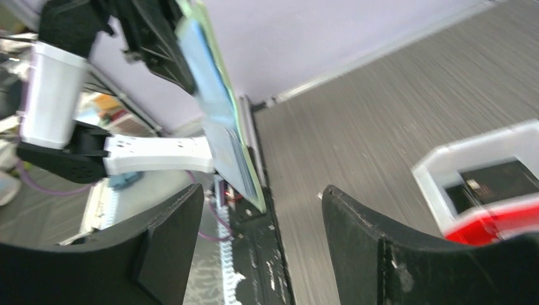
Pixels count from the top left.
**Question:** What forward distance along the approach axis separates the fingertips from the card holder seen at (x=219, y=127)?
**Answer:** About 8.4cm.

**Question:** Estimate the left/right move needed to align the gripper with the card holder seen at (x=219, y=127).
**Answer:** Left: 3.6cm.

